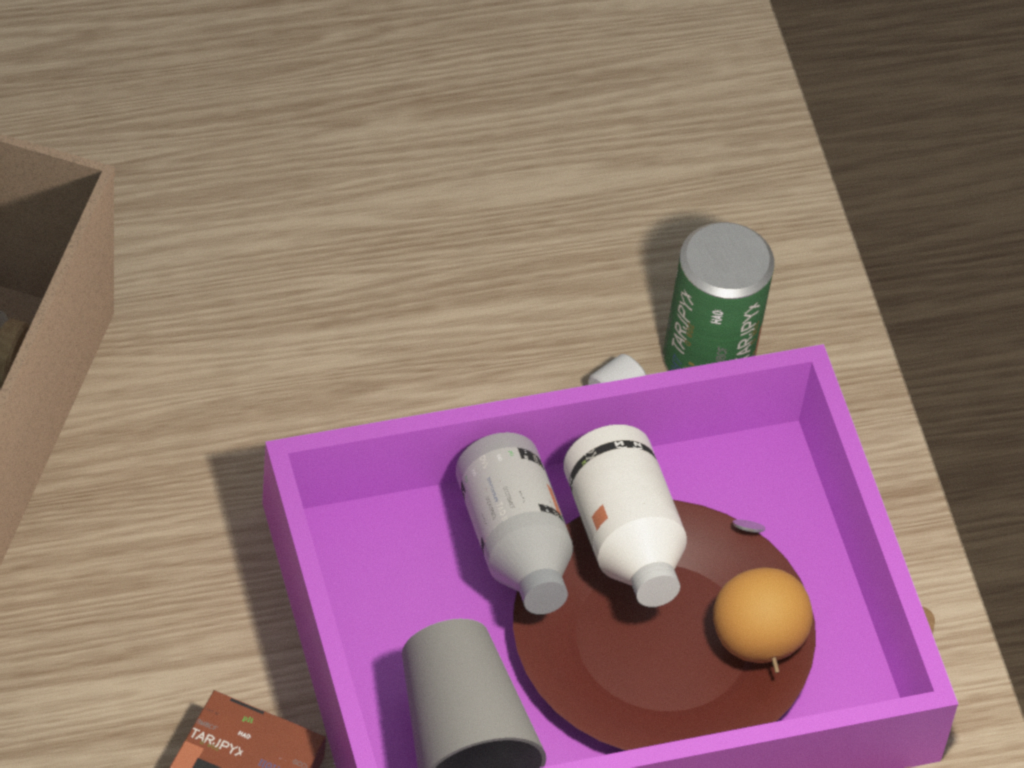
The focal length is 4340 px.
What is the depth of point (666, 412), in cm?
303.0
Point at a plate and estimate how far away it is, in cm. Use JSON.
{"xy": [657, 651], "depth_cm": 295.8}
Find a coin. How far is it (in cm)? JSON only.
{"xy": [749, 525], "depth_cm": 299.3}
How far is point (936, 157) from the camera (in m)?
4.393
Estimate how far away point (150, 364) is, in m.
3.073
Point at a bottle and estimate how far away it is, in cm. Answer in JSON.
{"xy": [627, 510], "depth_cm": 292.1}
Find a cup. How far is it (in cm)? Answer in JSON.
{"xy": [465, 701], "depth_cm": 283.4}
